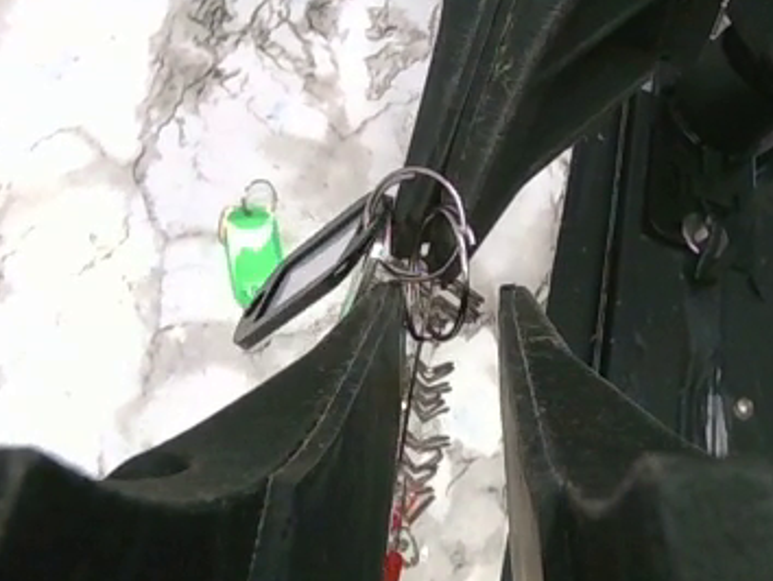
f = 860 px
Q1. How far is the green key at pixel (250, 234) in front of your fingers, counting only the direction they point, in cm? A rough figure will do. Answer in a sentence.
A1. Along the gripper's pointing direction, the green key at pixel (250, 234) lies ahead of the fingertips by 14 cm.

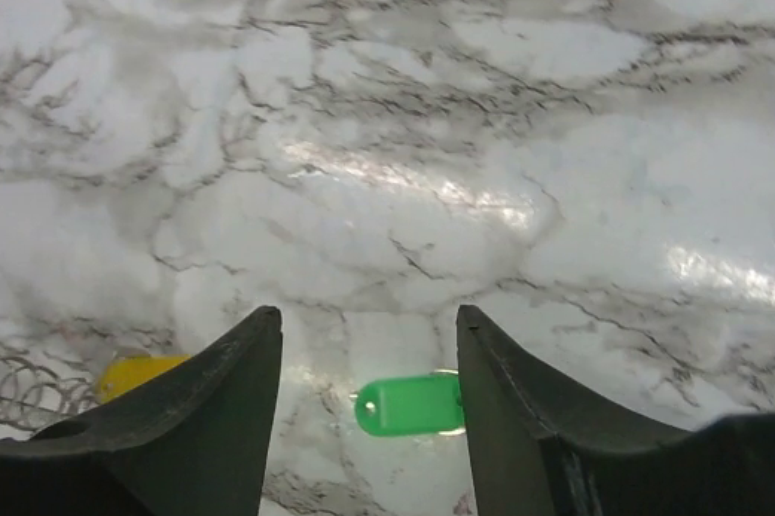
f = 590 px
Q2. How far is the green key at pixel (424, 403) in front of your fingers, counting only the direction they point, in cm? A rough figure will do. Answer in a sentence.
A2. Along the gripper's pointing direction, the green key at pixel (424, 403) lies ahead of the fingertips by 2 cm.

